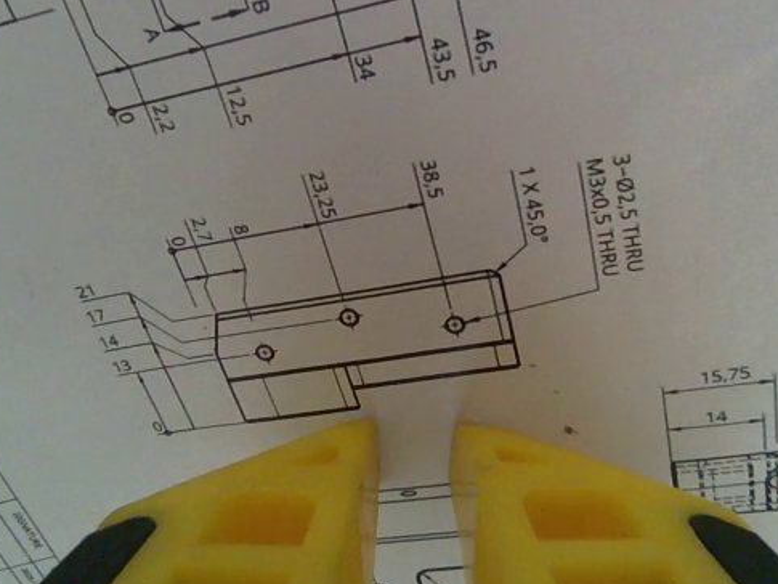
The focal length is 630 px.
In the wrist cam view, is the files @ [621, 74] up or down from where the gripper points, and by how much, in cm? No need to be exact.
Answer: 6 centimetres up.
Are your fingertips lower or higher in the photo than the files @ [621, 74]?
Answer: Lower.
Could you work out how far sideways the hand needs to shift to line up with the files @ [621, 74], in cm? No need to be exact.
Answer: 2 centimetres right.
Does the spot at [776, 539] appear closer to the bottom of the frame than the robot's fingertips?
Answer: Yes.
